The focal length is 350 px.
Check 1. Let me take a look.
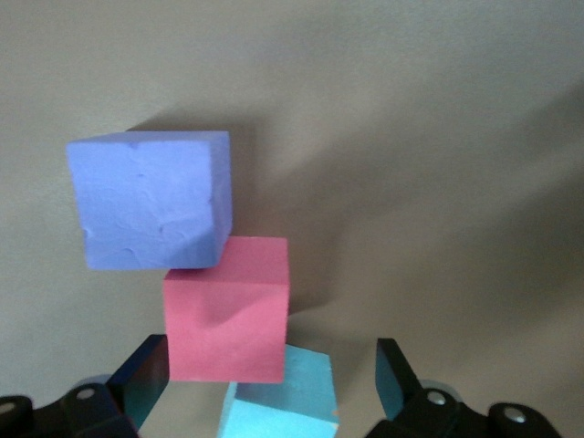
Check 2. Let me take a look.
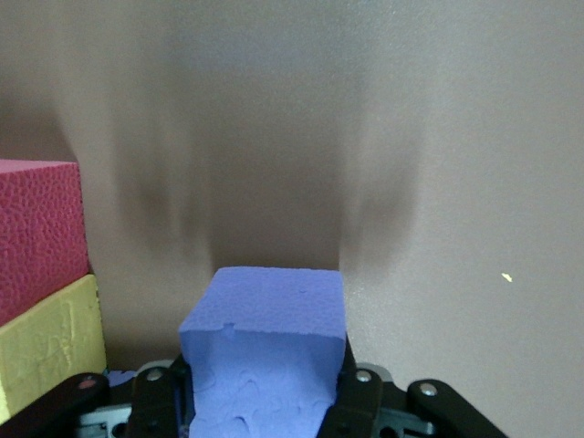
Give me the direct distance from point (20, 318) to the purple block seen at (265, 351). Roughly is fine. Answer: 11 centimetres
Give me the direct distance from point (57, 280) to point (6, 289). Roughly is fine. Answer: 3 centimetres
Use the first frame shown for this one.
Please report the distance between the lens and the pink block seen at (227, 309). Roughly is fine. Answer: 17 centimetres
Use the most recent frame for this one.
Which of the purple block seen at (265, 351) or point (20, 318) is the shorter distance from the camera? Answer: the purple block seen at (265, 351)
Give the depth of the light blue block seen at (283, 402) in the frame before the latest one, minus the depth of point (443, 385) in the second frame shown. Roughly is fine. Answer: 9 centimetres
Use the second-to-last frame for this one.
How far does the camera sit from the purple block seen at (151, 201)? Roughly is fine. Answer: 15 centimetres
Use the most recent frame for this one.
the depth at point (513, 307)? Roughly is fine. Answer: 18 centimetres
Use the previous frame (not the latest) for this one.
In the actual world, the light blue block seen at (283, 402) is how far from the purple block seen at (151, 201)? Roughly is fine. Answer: 13 centimetres
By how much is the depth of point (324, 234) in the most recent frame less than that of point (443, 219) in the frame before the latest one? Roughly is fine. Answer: 5 centimetres
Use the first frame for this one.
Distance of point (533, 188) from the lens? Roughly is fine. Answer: 22 centimetres
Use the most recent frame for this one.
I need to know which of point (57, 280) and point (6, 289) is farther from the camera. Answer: point (57, 280)
